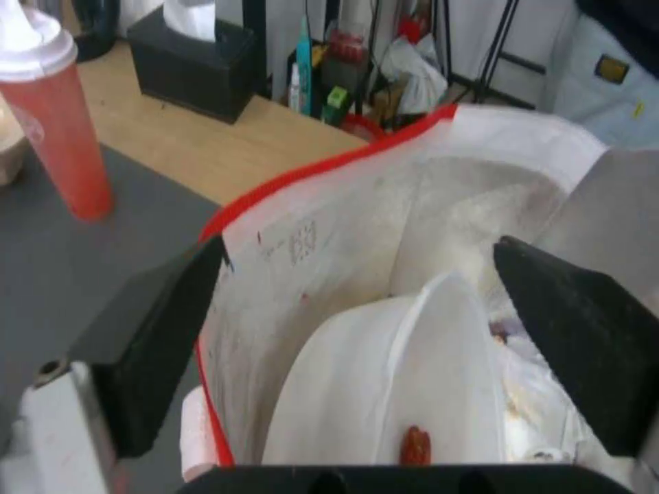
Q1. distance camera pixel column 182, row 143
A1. 61.2 centimeters

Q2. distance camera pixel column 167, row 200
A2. 53.1 centimeters

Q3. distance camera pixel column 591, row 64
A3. 69.3 centimeters

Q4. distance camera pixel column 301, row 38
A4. 93.2 centimeters

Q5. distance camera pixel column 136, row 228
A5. 49.4 centimeters

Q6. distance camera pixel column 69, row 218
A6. 48.6 centimeters

